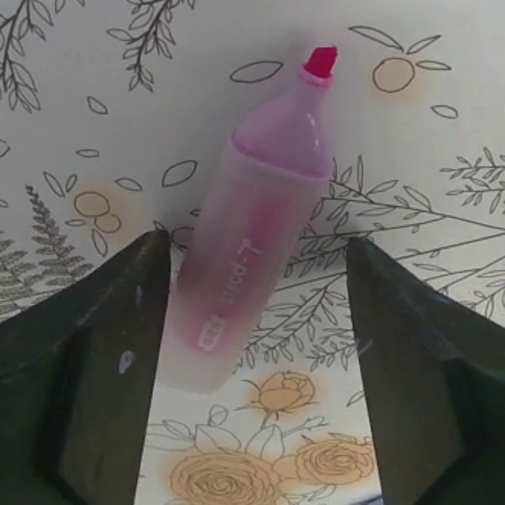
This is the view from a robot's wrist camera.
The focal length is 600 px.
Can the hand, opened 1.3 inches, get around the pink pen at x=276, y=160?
yes
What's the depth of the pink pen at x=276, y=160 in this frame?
4.7 inches
